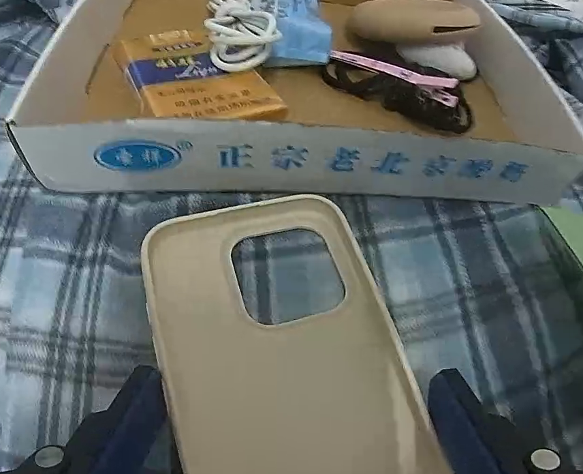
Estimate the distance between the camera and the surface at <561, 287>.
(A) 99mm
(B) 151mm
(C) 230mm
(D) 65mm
(B)
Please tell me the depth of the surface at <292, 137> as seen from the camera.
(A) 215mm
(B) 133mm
(B)
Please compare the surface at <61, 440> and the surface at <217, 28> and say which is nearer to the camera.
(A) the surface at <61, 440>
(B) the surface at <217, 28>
(A)
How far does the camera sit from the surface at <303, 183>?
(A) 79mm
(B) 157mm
(B)
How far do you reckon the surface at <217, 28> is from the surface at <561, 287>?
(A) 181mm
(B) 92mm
(A)
